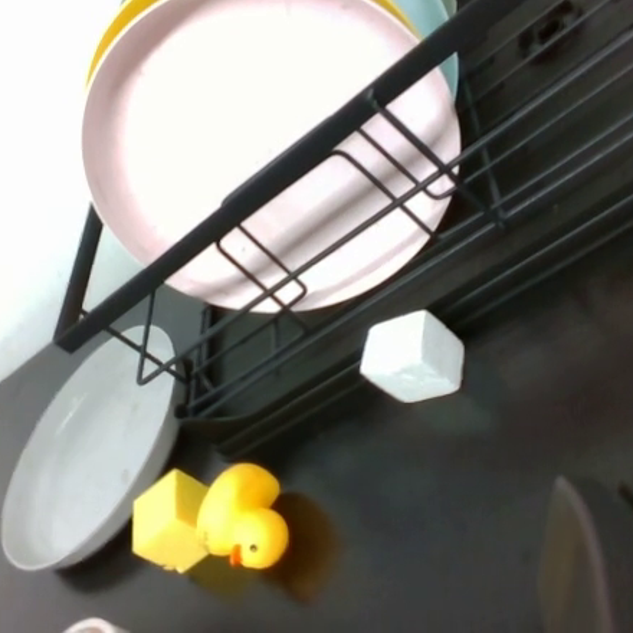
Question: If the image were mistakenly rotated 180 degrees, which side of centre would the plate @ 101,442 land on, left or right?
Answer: right

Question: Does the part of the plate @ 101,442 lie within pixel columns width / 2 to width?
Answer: no

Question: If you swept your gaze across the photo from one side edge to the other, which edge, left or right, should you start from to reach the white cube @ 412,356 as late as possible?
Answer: left

